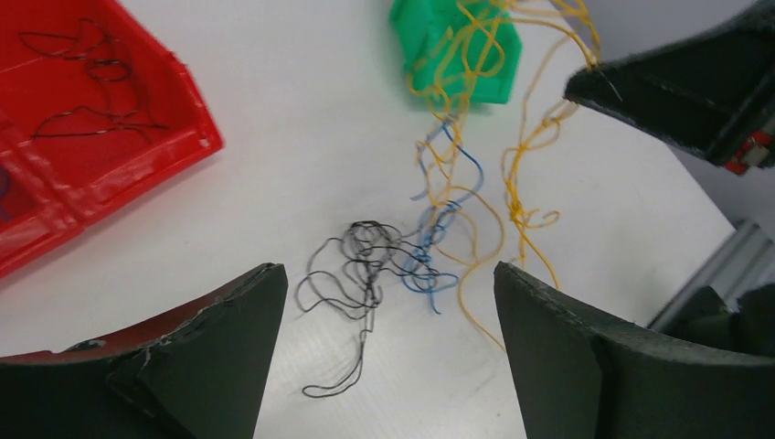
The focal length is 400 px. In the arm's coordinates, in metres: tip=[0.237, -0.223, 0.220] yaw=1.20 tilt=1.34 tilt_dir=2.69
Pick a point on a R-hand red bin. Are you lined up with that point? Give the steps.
R-hand red bin: pixel (109, 127)
Where the gripper would land if lowered straight down: (306, 349)
Gap right in the image ≈ -0.187 m
Gap up in the image ≈ 0.171 m
Image right, in the arm's axes = (cos(yaw), sin(yaw)) = (cos(1.20), sin(1.20)) = (0.362, 0.932)
Image up, in the arm's axes = (-sin(yaw), cos(yaw)) = (-0.932, 0.362)
Move = gap right · image right + gap up · image up = -0.187 · (0.362, 0.932) + 0.171 · (-0.932, 0.362) = (-0.227, -0.112) m
Goal = tip + move = (0.237, -0.223) + (-0.227, -0.112) = (0.010, -0.335) m
Length of the move = √((-0.227)² + (-0.112)²) = 0.253 m
Lined up (within 0.02 m)? 0.253 ≥ 0.02, so no
